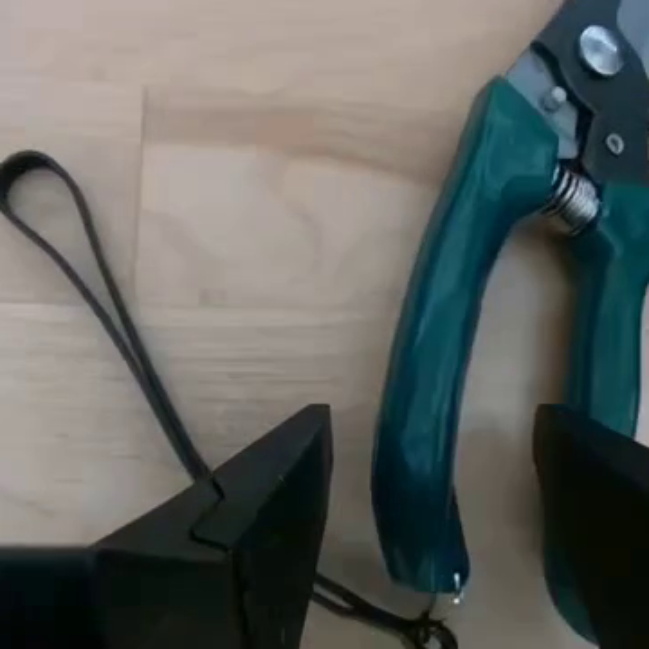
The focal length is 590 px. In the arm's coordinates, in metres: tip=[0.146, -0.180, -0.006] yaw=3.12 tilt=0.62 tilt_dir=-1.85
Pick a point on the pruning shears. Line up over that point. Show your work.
Pruning shears: at (451, 298)
Where the gripper would land: (430, 426)
Error right in the picture: about 0.002 m
Error up in the picture: about 0.021 m
Picture right, in the arm's axes = (cos(yaw), sin(yaw)) = (cos(3.12), sin(3.12)) = (-1.000, 0.022)
Picture up, in the arm's axes = (-sin(yaw), cos(yaw)) = (-0.022, -1.000)
Move = error right * picture right + error up * picture up = 0.002 * (-1.000, 0.022) + 0.021 * (-0.022, -1.000) = (-0.002, -0.021) m
New position = tip + move = (0.146, -0.180) + (-0.002, -0.021) = (0.144, -0.201) m
Length of the move = sqrt((-0.002)^2 + (-0.021)^2) = 0.021 m
Lined up already (within 0.02 m)? 0.021 >= 0.02, so no
